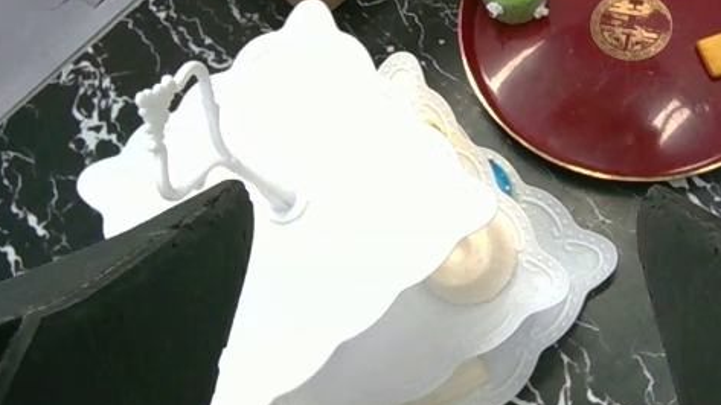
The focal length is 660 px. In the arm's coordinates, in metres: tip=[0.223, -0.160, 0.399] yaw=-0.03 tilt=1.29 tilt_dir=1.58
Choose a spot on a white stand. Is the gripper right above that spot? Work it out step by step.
White stand: at (372, 370)
Going straight down, the gripper lands at: (513, 318)
Gap right in the image ≈ -0.079 m
Gap up in the image ≈ -0.027 m
Image right, in the arm's axes = (cos(yaw), sin(yaw)) = (cos(-0.03), sin(-0.03)) = (1.000, -0.030)
Image up, in the arm's axes = (-sin(yaw), cos(yaw)) = (0.030, 1.000)
Move = gap right × image right + gap up × image up = -0.079 × (1.000, -0.030) + (-0.027) × (0.030, 1.000) = (-0.080, -0.025) m
New position = tip + move = (0.223, -0.160) + (-0.080, -0.025) = (0.143, -0.185) m
Length of the move = √((-0.080)² + (-0.025)²) = 0.084 m
Lined up (within 0.02 m)? 0.084 ≥ 0.02, so no
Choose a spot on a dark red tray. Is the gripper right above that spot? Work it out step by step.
Dark red tray: at (624, 114)
Going straight down, the gripper lands at: (513, 318)
Gap right in the image ≈ 0.091 m
Gap up in the image ≈ 0.178 m
Image right, in the arm's axes = (cos(yaw), sin(yaw)) = (cos(-0.03), sin(-0.03)) = (1.000, -0.030)
Image up, in the arm's axes = (-sin(yaw), cos(yaw)) = (0.030, 1.000)
Move = gap right × image right + gap up × image up = 0.091 × (1.000, -0.030) + 0.178 × (0.030, 1.000) = (0.096, 0.175) m
New position = tip + move = (0.223, -0.160) + (0.096, 0.175) = (0.319, 0.015) m
Length of the move = √(0.096² + 0.175²) = 0.200 m
Lined up (within 0.02 m)? 0.200 ≥ 0.02, so no
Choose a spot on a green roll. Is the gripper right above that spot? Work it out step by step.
Green roll: at (511, 0)
Going straight down, the gripper lands at: (513, 318)
Gap right in the image ≈ 0.002 m
Gap up in the image ≈ 0.278 m
Image right, in the arm's axes = (cos(yaw), sin(yaw)) = (cos(-0.03), sin(-0.03)) = (1.000, -0.030)
Image up, in the arm's axes = (-sin(yaw), cos(yaw)) = (0.030, 1.000)
Move = gap right × image right + gap up × image up = 0.002 × (1.000, -0.030) + 0.278 × (0.030, 1.000) = (0.010, 0.278) m
New position = tip + move = (0.223, -0.160) + (0.010, 0.278) = (0.233, 0.118) m
Length of the move = √(0.010² + 0.278²) = 0.278 m
Lined up (within 0.02 m)? 0.278 ≥ 0.02, so no
